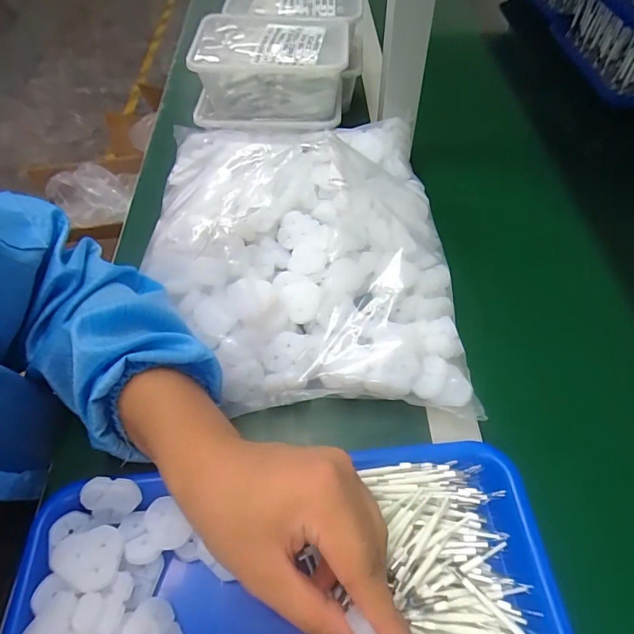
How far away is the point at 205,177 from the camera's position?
0.428m

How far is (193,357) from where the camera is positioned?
0.309 meters

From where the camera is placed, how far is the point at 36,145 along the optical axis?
1.567m

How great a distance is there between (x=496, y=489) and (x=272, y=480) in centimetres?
16.7

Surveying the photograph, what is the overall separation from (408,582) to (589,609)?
1.764 ft

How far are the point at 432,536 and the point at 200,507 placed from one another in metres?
0.150

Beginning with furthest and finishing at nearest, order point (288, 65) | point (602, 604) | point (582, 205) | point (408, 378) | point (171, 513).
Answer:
point (582, 205) → point (602, 604) → point (288, 65) → point (408, 378) → point (171, 513)

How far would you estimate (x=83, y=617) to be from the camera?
0.256 m

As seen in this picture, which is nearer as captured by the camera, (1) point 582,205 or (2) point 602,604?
(2) point 602,604

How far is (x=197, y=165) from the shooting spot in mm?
448

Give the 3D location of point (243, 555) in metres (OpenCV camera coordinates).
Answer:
(-0.039, 0.126, 0.231)

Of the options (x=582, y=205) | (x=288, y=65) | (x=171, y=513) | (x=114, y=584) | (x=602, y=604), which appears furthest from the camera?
(x=582, y=205)

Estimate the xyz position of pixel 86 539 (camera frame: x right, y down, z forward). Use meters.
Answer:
(-0.147, 0.142, 0.283)

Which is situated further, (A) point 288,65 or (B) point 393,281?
(A) point 288,65

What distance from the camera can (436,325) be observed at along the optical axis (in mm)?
369

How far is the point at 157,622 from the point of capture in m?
0.267

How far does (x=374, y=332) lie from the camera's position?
351mm

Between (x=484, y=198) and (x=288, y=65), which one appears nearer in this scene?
(x=288, y=65)

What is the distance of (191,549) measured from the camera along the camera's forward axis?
0.298m

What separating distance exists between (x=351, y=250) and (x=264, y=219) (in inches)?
3.44

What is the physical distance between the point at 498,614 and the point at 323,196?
378 millimetres

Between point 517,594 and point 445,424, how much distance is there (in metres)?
0.118

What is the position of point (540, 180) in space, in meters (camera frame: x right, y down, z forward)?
(0.334, -0.204, 0.652)
